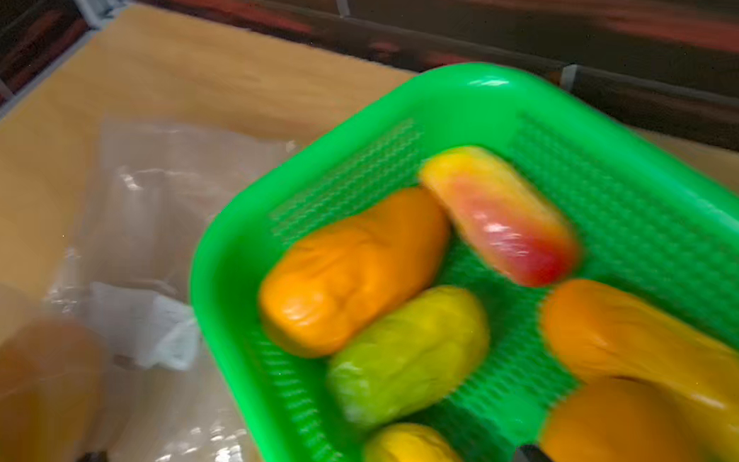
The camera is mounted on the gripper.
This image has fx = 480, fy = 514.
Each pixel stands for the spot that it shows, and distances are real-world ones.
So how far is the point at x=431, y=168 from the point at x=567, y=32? 0.162 metres
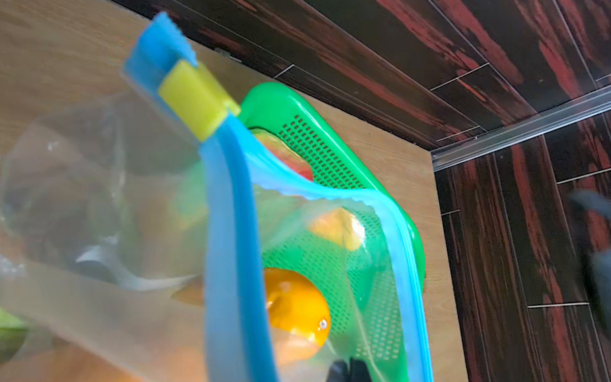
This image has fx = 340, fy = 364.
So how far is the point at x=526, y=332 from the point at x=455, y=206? 0.301 metres
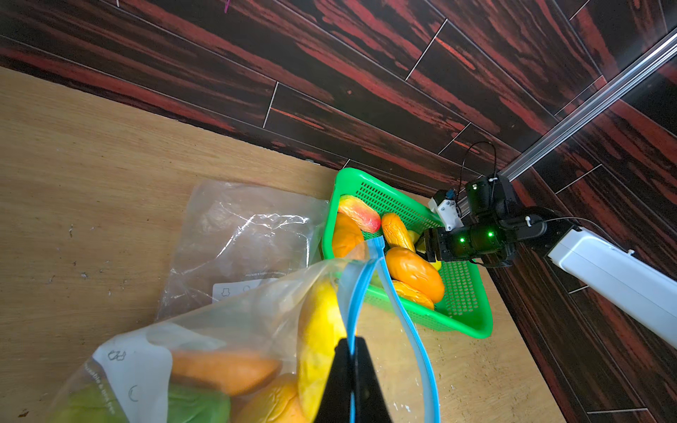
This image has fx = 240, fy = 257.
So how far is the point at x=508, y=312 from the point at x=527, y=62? 0.627 metres
